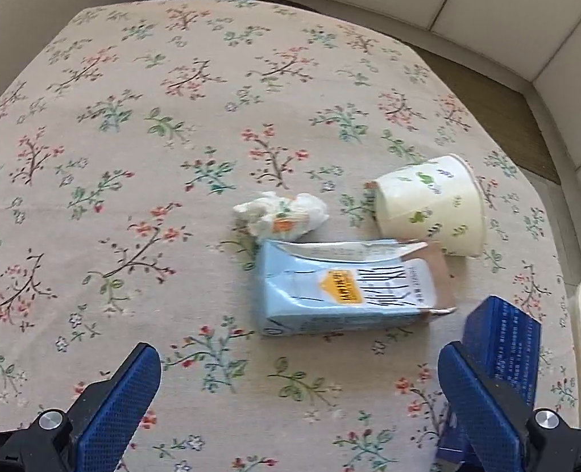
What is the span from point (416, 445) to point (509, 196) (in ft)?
0.850

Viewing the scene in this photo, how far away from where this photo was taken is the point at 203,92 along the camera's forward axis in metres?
0.275

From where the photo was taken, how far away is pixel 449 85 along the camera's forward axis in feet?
2.757

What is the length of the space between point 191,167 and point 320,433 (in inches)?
7.90

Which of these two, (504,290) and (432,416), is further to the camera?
(504,290)

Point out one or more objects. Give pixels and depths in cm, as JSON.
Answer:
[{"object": "tipped paper cup", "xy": [432, 207], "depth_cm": 22.9}, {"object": "light blue milk carton", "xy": [341, 295], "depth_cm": 19.3}, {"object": "crumpled white paper ball", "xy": [282, 216], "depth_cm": 21.2}, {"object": "floral tablecloth", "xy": [86, 199], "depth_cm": 22.0}, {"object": "dark blue box", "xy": [501, 363], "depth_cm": 17.9}]

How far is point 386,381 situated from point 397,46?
38.4 cm

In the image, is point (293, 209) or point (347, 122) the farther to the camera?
point (347, 122)

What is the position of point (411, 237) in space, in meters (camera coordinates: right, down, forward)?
(0.083, 0.001, 0.231)

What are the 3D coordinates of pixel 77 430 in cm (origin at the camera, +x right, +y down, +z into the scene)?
(-5.1, 4.5, 6.3)

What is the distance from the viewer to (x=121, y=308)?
19.3cm

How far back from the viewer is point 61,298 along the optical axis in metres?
0.186

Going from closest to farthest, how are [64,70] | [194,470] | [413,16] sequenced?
[194,470] → [64,70] → [413,16]

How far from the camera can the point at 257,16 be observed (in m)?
0.339

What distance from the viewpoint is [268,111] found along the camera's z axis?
28.0cm

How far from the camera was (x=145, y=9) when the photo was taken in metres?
0.327

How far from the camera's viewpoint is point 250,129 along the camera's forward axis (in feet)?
0.891

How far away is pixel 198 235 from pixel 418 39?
0.973m
